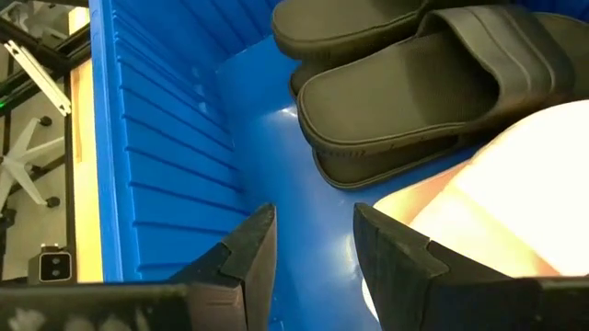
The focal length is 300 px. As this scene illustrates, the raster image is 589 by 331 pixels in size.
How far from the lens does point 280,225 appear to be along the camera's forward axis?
1.211 ft

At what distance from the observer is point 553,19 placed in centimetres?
25.6

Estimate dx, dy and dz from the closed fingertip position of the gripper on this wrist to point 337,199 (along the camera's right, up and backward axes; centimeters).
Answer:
(4.2, -2.3, -24.6)

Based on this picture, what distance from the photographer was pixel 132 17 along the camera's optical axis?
337 millimetres

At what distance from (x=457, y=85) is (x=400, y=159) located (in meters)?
0.09

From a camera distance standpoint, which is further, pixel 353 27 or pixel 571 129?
pixel 353 27

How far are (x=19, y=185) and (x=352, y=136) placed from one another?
8.289 feet

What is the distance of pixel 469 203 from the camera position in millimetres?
222

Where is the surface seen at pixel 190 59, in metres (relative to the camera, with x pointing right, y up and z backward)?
(-0.144, 0.148, -0.422)

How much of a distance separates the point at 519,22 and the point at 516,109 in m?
0.07

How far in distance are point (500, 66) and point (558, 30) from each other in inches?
3.58

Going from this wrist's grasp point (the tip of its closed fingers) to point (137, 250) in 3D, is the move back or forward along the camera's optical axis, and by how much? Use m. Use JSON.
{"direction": "forward", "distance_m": 0.093}

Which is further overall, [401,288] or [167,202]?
[167,202]

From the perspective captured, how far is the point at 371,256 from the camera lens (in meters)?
0.09

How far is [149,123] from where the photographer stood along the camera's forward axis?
0.28m

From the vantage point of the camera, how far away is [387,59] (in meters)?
0.27

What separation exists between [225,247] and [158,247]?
0.17 meters

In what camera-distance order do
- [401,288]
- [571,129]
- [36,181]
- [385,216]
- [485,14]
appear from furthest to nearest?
[36,181] → [485,14] → [571,129] → [385,216] → [401,288]

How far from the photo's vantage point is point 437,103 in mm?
249

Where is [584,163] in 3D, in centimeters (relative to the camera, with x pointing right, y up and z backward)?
(19.2, 0.0, -19.5)

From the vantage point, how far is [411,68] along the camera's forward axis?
0.26 m

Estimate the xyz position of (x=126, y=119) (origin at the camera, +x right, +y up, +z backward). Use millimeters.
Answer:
(-140, 38, -252)

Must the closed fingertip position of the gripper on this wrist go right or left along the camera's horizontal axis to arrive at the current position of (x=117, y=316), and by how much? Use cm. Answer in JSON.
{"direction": "left", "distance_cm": 3.2}

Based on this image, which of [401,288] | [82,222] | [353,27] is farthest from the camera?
[82,222]

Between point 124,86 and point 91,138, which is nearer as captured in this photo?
point 124,86

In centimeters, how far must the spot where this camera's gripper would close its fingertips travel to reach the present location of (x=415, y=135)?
16.7

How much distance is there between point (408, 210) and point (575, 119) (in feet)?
0.47
